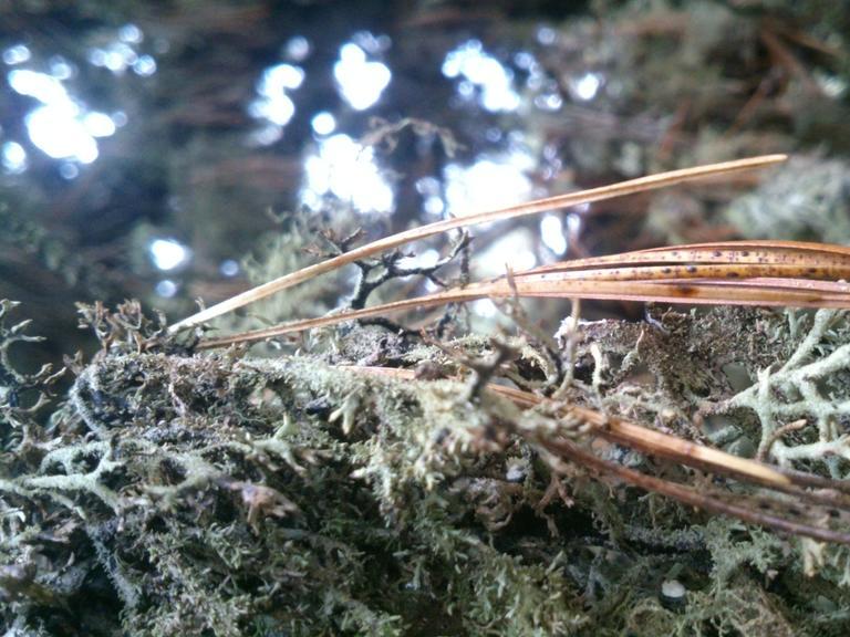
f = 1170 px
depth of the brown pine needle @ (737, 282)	9.4 cm
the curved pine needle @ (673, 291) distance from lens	9.0 cm
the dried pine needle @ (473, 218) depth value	9.8 cm
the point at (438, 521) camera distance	8.7 cm
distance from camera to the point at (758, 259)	9.1 cm
